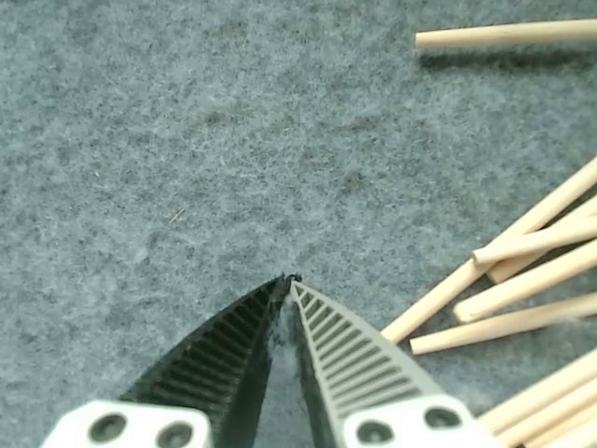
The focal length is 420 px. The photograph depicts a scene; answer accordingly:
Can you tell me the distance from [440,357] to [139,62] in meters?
0.136

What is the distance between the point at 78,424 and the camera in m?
0.071

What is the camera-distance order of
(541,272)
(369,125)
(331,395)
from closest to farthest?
1. (331,395)
2. (541,272)
3. (369,125)

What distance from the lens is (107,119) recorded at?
0.472 feet

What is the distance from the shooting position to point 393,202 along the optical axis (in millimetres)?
129

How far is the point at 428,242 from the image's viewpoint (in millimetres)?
127

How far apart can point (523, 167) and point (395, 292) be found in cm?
5.3

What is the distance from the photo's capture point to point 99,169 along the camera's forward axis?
14.3 centimetres

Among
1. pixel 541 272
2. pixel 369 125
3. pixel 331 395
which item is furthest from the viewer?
pixel 369 125

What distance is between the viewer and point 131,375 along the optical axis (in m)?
0.135

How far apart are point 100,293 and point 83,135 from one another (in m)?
0.054

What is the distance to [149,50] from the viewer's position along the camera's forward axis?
144 mm

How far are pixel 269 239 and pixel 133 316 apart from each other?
5.1cm

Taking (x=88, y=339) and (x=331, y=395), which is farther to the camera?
(x=88, y=339)

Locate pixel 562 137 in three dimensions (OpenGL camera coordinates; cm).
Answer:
(7.8, 2.5, -12.4)

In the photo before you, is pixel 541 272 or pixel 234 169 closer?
pixel 541 272

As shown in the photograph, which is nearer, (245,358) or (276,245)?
(245,358)

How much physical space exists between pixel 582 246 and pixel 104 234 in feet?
0.468

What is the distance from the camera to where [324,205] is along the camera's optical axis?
132 mm

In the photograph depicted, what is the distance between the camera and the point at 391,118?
0.431 feet

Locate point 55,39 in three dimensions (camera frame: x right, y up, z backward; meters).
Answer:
(-0.086, 0.065, -0.149)

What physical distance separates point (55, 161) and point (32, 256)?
33mm

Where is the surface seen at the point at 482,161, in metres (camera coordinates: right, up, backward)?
(0.055, 0.019, -0.127)
